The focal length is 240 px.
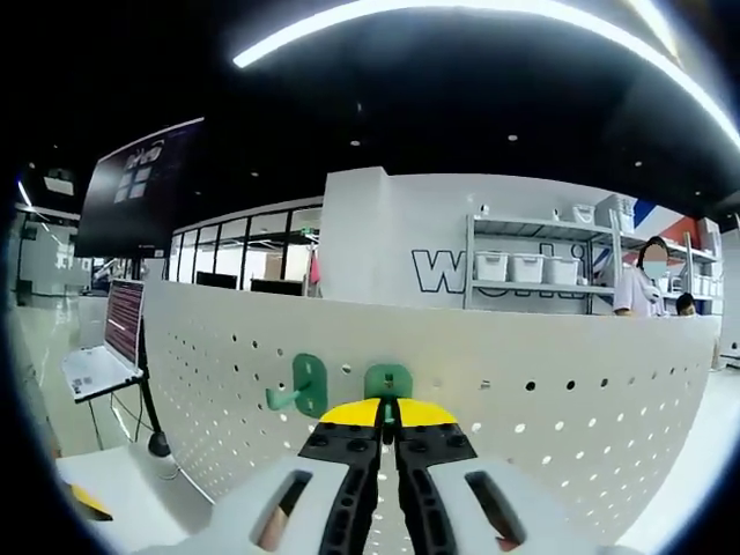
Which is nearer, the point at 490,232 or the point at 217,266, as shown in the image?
the point at 490,232

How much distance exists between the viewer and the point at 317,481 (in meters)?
0.046

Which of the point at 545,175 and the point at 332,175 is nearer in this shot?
the point at 545,175

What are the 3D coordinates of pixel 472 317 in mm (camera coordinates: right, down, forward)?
(44, 16, 115)

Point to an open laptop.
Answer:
(103, 346)

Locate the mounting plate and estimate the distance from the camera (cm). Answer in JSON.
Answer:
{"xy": [555, 394], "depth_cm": 9.9}

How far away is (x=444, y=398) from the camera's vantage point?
117mm

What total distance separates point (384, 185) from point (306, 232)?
5.198 ft

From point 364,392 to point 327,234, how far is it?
2.817 metres

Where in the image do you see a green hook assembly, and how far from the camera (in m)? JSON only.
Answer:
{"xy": [389, 380], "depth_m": 0.120}

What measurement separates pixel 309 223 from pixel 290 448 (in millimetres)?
3861

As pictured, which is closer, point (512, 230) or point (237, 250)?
point (512, 230)

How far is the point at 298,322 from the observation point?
14.5cm

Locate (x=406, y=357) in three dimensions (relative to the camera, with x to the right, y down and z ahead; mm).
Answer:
(12, 39, 124)

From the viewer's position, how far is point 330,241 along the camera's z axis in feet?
9.092

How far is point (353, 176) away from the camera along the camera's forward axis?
9.045ft

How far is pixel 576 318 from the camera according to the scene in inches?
3.87

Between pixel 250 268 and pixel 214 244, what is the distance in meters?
1.397

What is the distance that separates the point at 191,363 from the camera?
18.9 cm

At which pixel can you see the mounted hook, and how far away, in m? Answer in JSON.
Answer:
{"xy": [300, 387], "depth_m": 0.141}

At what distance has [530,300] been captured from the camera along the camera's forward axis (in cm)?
217.7
